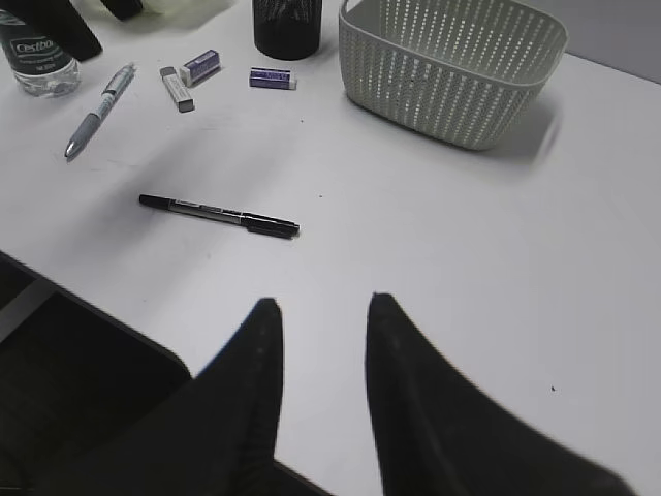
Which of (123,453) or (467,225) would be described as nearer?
(123,453)

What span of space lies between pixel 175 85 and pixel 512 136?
1.147 feet

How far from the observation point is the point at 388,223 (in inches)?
17.19

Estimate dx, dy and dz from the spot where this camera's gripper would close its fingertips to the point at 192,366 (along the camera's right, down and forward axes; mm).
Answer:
(-95, 68, 226)

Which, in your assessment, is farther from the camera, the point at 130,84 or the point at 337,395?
the point at 130,84

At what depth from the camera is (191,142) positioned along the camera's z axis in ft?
1.573

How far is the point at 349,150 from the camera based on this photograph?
48.9 centimetres

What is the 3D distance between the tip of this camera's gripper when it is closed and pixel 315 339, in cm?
25.1

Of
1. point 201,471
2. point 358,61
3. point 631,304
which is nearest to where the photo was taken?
point 201,471

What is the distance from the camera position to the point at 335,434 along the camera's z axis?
1.071 ft

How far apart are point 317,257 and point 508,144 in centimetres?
24.1

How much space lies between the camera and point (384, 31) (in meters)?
0.584

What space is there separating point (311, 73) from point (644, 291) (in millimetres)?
384

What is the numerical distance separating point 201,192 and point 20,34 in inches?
8.43

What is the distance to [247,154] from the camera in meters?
0.476

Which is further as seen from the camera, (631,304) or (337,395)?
(631,304)

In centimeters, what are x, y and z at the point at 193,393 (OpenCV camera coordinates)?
(-2.1, 2.5, 7.8)

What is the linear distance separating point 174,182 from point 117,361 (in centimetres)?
76.6

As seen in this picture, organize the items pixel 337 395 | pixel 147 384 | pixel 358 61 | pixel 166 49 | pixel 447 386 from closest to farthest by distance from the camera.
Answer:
pixel 447 386, pixel 337 395, pixel 358 61, pixel 166 49, pixel 147 384

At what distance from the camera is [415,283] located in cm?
40.0

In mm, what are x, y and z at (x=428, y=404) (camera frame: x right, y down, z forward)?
(14, 26, 75)

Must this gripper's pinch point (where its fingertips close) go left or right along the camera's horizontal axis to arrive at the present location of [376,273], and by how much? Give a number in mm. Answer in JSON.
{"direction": "right", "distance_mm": 35}

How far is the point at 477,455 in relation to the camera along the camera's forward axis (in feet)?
0.204

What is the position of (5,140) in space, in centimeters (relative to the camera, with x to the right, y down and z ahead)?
(-29.8, -8.1, 46.5)

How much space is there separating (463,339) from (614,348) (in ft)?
0.369

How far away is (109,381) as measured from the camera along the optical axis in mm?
1044

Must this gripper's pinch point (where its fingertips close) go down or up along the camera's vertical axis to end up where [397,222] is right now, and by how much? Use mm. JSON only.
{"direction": "up", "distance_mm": 31}
